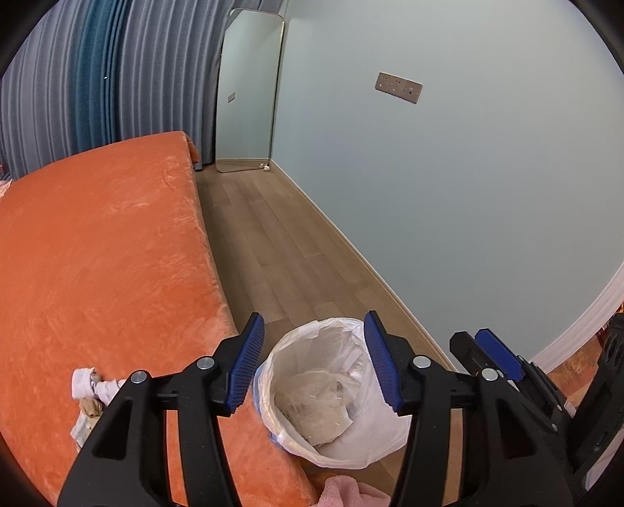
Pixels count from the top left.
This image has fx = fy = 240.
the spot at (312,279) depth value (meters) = 1.181
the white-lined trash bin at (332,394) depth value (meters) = 0.478
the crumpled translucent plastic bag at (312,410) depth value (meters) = 0.441
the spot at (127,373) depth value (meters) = 0.268
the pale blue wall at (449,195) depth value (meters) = 0.772
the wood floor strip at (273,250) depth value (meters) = 1.271
